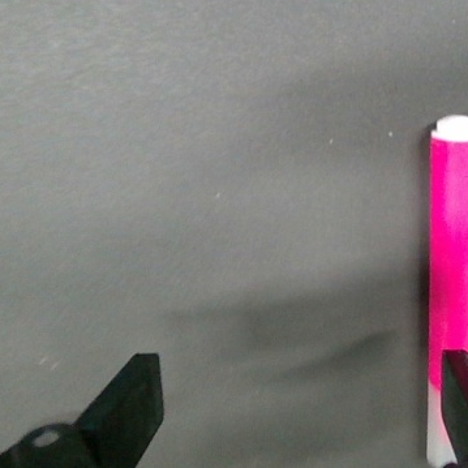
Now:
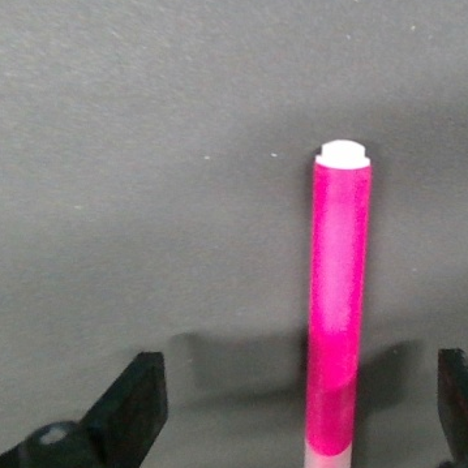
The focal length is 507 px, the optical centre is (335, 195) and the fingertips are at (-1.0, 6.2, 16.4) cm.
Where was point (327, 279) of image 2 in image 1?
[447, 239]
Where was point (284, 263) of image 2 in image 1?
[401, 232]
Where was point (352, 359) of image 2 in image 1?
out of view
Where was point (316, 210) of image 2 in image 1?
[434, 180]
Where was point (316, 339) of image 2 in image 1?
[435, 290]
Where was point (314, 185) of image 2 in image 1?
[431, 158]
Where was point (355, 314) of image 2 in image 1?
out of view
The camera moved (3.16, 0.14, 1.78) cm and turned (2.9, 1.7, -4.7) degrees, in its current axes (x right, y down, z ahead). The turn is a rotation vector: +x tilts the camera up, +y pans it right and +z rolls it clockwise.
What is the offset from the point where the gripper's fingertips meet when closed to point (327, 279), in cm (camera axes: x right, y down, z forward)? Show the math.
Match in image 1: (447, 239)
Lens distortion: small
Without the rotation = (447, 239) rotated by (-2.9, -1.7, 4.7) degrees = (427, 273)
Parallax in x = 427 − 327 = 100 px
Pixels from centre = 427 − 335 = 92 px
Depth = (focal length × move right − pixels from centre × move ahead) ÷ parallax = (507 × 3.16 − 92 × 1.78) ÷ 100 = (1602.12 − 163.76) ÷ 100 = 1438.36 ÷ 100 = 14.4 cm
Right of the camera = (x − centre x) × depth ÷ focal length = (327 − 335) × 14.4 ÷ 507 = -0.2 cm
Down from the camera = (y − centre y) × depth ÷ focal length = (279 − 195) × 14.4 ÷ 507 = 2.4 cm
Offset = (right, down, depth) − fingertips = (-0.2, 2.4, 14.4) − (-1.0, 6.2, 16.4) = (0.8, -3.8, -2.0) cm
Between the fingers? no
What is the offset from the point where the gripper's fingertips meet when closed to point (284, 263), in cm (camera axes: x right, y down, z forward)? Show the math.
Match in image 1: (401, 232)
Lens distortion: small
Without the rotation = (401, 232) rotated by (-2.9, -1.7, 4.7) degrees = (382, 262)
Parallax in x = 382 − 284 = 98 px
Pixels from centre = 382 − 335 = 47 px
Depth = (focal length × move right − pixels from centre × move ahead) ÷ parallax = (507 × 3.16 − 47 × 1.78) ÷ 98 = (1602.12 − 83.66) ÷ 98 = 1518.46 ÷ 98 = 15.5 cm
Right of the camera = (x − centre x) × depth ÷ focal length = (284 − 335) × 15.5 ÷ 507 = -1.6 cm
Down from the camera = (y − centre y) × depth ÷ focal length = (263 − 195) × 15.5 ÷ 507 = 2.1 cm
Offset = (right, down, depth) − fingertips = (-1.6, 2.1, 15.5) − (-1.0, 6.2, 16.4) = (-0.6, -4.1, -0.9) cm
Between the fingers? no
